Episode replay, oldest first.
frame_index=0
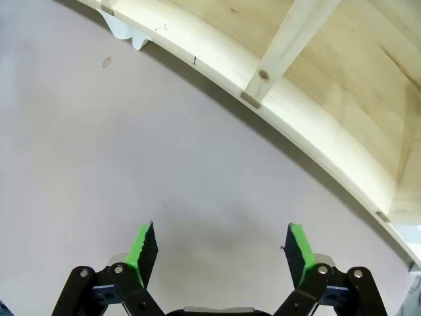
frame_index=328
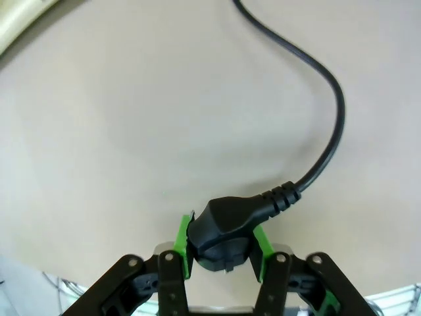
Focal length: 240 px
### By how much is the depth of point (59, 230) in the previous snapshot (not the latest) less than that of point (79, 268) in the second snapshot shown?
2.0 inches.

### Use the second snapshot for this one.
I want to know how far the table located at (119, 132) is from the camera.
Approx. 9.2 inches.

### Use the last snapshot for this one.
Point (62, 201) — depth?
Approx. 10.7 inches.

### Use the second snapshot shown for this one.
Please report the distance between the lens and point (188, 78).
Approx. 8.2 inches.

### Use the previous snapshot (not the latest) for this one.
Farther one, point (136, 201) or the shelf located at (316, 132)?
Point (136, 201).

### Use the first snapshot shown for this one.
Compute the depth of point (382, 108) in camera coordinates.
Approx. 8.6 inches.

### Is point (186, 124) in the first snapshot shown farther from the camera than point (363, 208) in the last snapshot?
Yes.

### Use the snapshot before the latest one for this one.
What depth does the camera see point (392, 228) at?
Approx. 8.6 inches.

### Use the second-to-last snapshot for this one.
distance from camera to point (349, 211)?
Approx. 10.6 inches.

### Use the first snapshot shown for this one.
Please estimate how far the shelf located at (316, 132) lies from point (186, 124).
Approx. 5.4 inches.

